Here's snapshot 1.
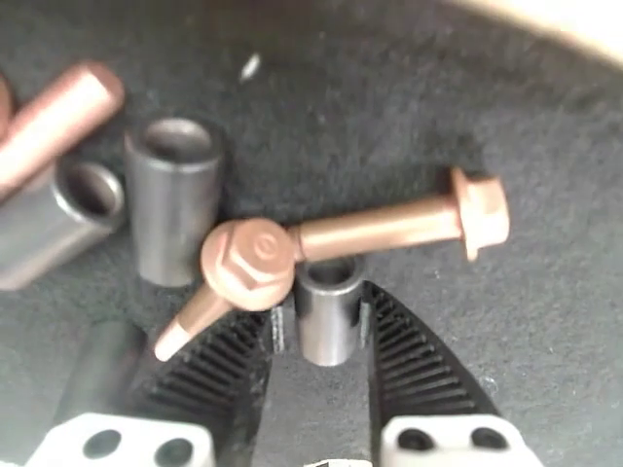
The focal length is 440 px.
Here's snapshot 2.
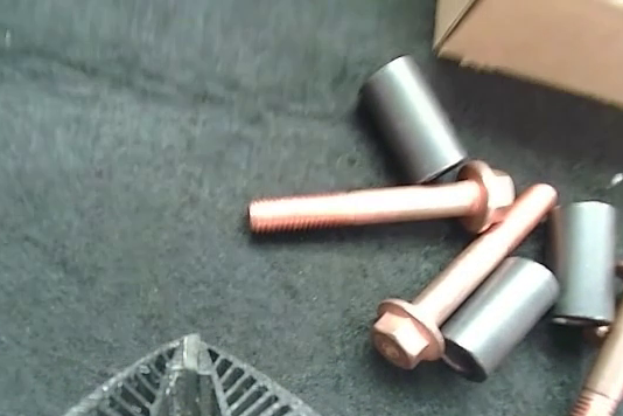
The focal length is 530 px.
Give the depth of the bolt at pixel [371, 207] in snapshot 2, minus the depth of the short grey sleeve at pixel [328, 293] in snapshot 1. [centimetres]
3.9 centimetres
